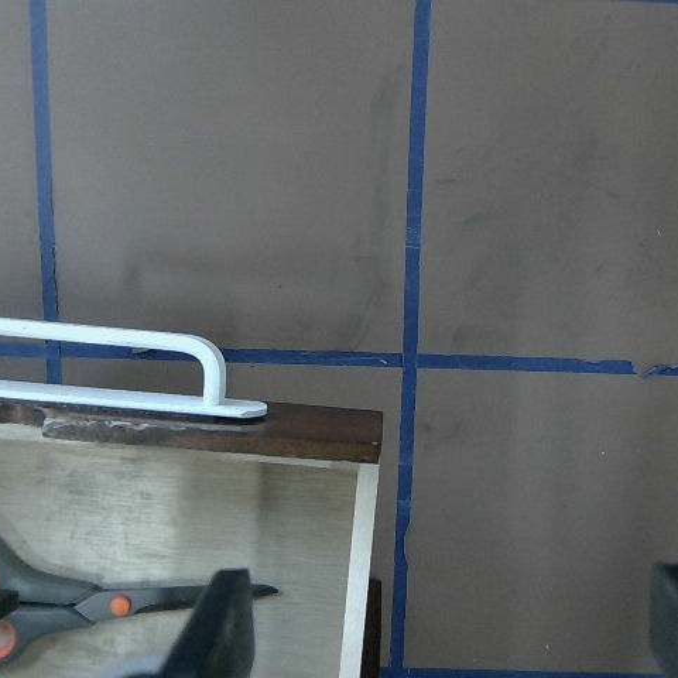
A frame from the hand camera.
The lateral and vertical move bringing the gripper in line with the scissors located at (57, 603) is 18.7 centimetres left and 9.4 centimetres down.
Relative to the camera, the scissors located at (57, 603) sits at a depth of 33.4 centimetres.
